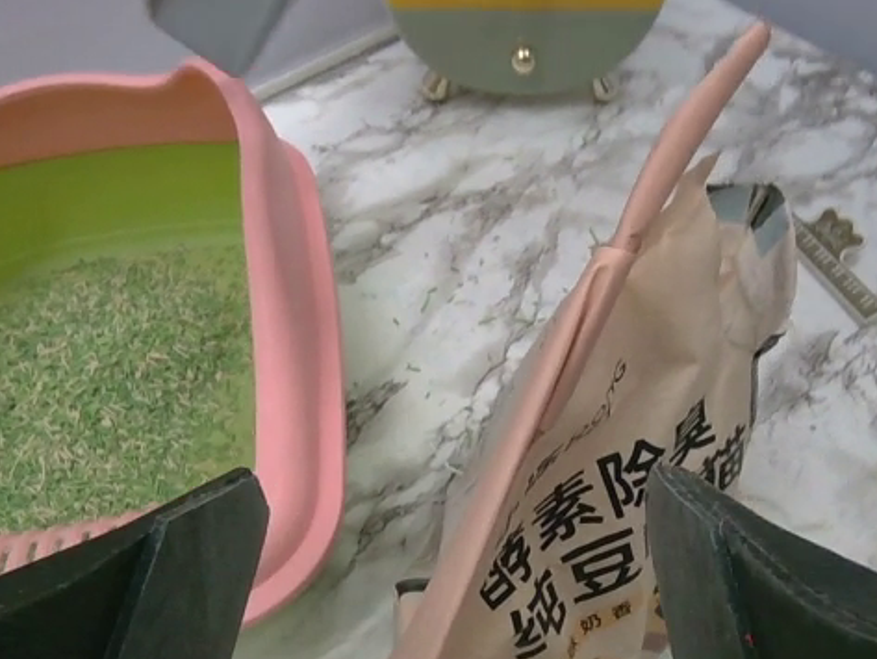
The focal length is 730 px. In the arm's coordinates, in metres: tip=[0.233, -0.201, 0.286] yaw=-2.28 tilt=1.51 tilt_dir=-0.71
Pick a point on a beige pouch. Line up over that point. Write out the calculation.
Beige pouch: at (533, 628)
Spot straight below the gripper: (463, 619)
Error right in the picture ≈ 0.022 m
Error up in the picture ≈ 0.002 m
Picture right, in the arm's axes = (cos(yaw), sin(yaw)) = (cos(-2.28), sin(-2.28)) = (-0.651, -0.759)
Picture up, in the arm's axes = (-sin(yaw), cos(yaw)) = (0.759, -0.651)
Move = error right × picture right + error up × picture up = 0.022 × (-0.651, -0.759) + 0.002 × (0.759, -0.651) = (-0.013, -0.018) m
New position = tip + move = (0.233, -0.201) + (-0.013, -0.018) = (0.220, -0.219) m
Length of the move = √((-0.013)² + (-0.018)²) = 0.022 m
Lined up before moving (within 0.02 m)? 0.022 ≥ 0.02, so no
